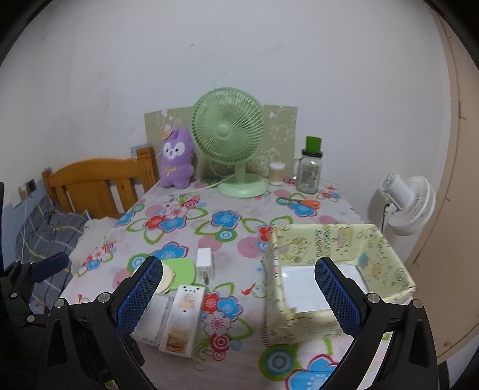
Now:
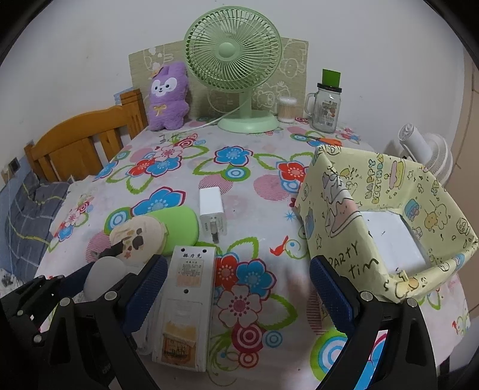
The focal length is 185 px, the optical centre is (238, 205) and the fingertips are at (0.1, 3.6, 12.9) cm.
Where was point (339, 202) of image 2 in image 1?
[272, 266]
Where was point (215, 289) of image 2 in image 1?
[203, 312]
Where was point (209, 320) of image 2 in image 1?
[197, 329]
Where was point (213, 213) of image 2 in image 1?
[205, 265]
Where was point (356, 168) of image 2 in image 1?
[305, 237]
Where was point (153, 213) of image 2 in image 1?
[165, 261]
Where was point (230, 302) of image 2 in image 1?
[211, 320]
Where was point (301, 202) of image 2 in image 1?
[265, 261]
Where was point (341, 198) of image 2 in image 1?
[272, 265]
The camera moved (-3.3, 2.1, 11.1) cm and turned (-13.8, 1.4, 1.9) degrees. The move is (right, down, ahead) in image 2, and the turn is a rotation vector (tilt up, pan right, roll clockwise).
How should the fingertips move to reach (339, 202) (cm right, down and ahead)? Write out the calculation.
Same point in image 1: (272, 266)
Lens distortion: too large to triangulate
Depth ~ 11.7 cm
Right of the camera ~ 7.2 cm
Down from the camera ~ -0.3 cm
Offset = (right, down, depth) - fingertips = (7.2, -0.3, 11.7) - (0.1, 3.6, 12.9) = (7.1, -3.9, -1.2) cm
Between the fingers? no
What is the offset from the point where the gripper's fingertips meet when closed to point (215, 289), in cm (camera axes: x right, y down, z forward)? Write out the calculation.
Same point in image 1: (203, 312)
Lens distortion: too large to triangulate
Depth ~ 16.5 cm
Right of the camera ~ -2.2 cm
Down from the camera ~ 8.0 cm
Offset = (right, down, depth) - fingertips = (-2.2, 8.0, 16.5) - (0.1, 3.6, 12.9) = (-2.3, 4.4, 3.6) cm
Between the fingers? no
